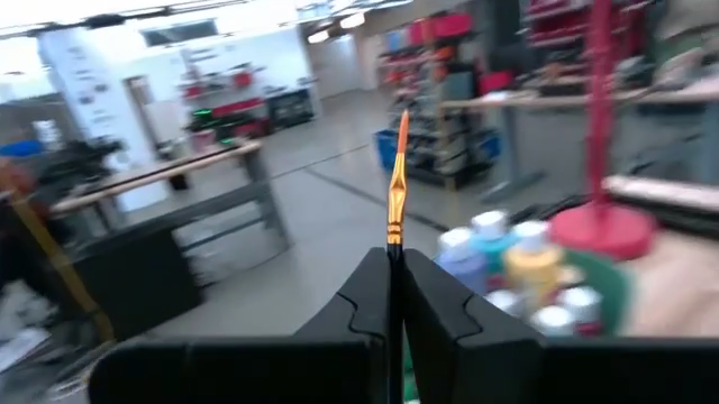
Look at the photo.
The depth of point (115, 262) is 2.06 meters.
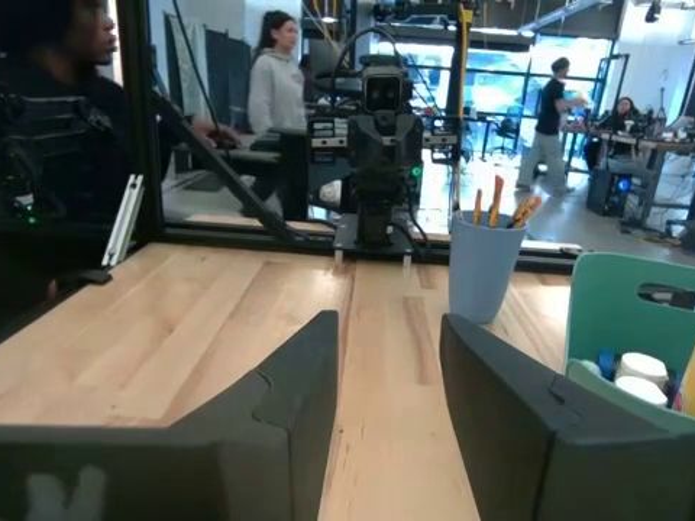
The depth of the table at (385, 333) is 0.52 meters.
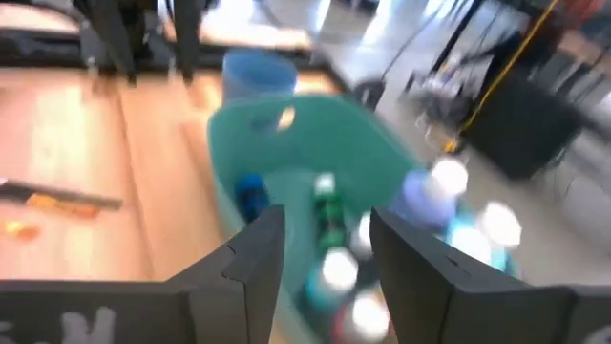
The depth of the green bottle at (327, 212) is 0.35 meters.
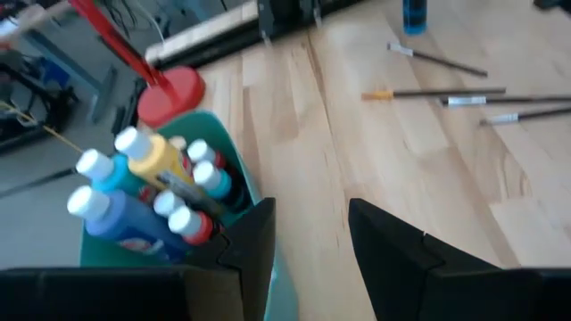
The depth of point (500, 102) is 0.34 meters.
